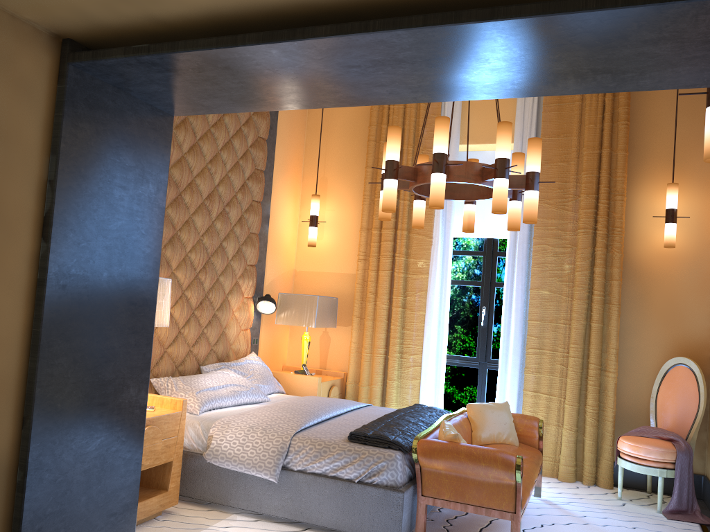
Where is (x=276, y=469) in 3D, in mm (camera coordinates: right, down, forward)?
(-462, 1128, 3637)

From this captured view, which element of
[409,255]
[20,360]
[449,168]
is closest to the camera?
[20,360]

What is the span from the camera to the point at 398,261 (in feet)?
19.4

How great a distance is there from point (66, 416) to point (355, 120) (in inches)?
189

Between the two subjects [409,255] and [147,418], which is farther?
[409,255]

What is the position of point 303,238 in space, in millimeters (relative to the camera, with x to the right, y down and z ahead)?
(-548, -428, 6522)

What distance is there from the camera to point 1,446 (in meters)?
2.03

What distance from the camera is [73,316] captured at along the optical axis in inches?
87.7

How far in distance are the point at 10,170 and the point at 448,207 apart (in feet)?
14.3

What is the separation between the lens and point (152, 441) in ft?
11.3

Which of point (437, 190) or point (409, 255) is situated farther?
point (409, 255)

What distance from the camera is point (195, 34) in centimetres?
204

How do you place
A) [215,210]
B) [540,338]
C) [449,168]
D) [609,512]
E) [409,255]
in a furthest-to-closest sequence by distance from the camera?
[409,255] > [540,338] > [215,210] > [609,512] > [449,168]

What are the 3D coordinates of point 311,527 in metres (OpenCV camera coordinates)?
(-0.26, 1.49, 3.68)

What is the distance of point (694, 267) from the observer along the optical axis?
16.9 ft

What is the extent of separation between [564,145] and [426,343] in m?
2.18

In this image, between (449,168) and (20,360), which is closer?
(20,360)

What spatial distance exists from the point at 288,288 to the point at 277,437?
2810 millimetres

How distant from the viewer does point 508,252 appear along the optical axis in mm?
5634

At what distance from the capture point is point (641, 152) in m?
5.38

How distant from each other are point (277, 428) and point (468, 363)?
2702mm

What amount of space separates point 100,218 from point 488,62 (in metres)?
1.50

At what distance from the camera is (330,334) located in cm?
632
